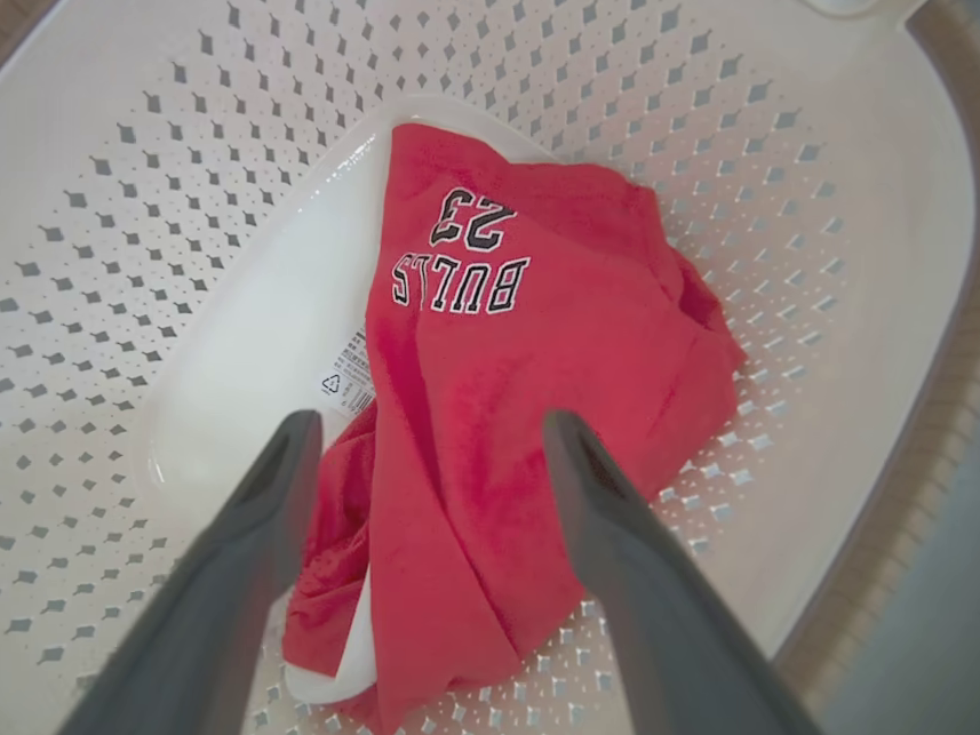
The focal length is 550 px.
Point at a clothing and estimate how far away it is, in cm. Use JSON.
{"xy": [540, 310], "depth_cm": 20.7}
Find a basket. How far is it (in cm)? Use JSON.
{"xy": [57, 316], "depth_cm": 19.2}
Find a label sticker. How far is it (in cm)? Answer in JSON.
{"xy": [347, 388], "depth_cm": 27.1}
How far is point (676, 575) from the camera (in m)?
0.066
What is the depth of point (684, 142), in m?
0.206
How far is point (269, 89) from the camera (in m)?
0.210
